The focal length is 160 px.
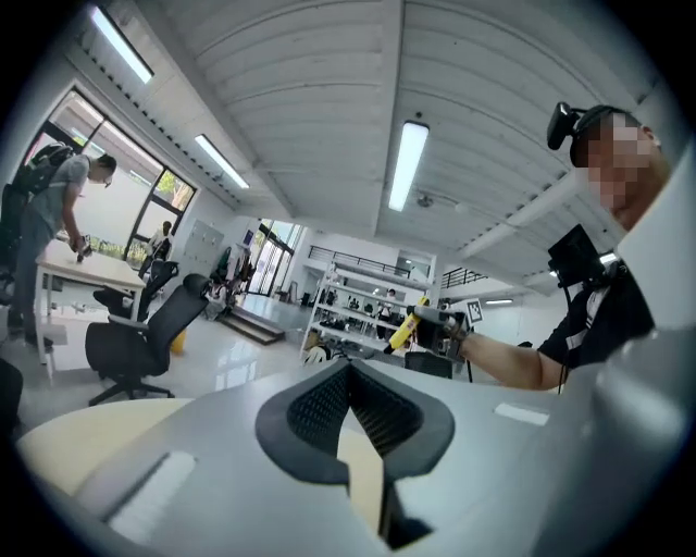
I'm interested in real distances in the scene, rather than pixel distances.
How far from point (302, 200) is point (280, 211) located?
962 millimetres

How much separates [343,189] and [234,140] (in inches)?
68.18

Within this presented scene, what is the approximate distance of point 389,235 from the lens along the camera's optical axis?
3.35 metres

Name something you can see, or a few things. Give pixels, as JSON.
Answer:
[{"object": "knife", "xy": [404, 326]}]

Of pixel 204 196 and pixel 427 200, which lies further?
pixel 204 196

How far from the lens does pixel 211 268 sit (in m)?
3.27

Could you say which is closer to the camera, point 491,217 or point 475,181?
point 475,181

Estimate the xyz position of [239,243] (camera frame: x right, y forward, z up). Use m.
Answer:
(-3.312, 4.457, 1.035)

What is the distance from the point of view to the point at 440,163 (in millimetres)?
1449

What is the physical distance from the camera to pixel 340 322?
3033 millimetres

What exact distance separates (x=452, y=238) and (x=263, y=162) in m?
3.56

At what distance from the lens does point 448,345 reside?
1.096 ft

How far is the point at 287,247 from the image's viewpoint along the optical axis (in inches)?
219.16

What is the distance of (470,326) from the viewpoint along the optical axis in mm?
334

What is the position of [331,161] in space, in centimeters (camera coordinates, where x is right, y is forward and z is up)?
(-22.1, 189.1, 151.4)

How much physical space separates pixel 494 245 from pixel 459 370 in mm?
3855

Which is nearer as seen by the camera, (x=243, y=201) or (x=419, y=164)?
(x=419, y=164)

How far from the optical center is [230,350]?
6.600ft
